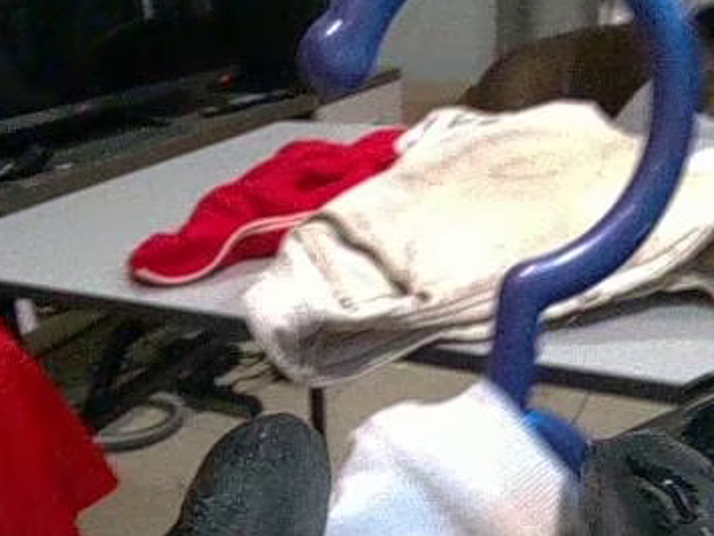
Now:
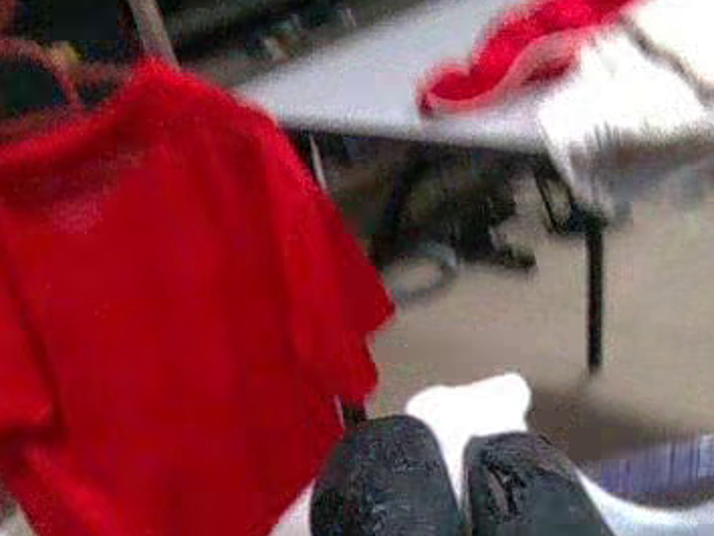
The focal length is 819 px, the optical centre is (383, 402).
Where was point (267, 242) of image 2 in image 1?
out of view
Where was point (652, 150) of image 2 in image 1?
[352, 334]
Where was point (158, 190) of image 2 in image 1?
out of view
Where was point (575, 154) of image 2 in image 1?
[280, 333]
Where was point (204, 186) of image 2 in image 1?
out of view
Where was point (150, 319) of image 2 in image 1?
out of view
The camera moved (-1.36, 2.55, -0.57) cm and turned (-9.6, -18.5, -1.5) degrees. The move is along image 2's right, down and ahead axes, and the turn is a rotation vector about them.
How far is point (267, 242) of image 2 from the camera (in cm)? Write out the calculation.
Match in image 1: out of view, so can't triangulate
Depth ≈ 65.6 cm
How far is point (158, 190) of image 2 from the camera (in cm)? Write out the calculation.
Match in image 1: out of view, so can't triangulate
Depth ≈ 62.1 cm
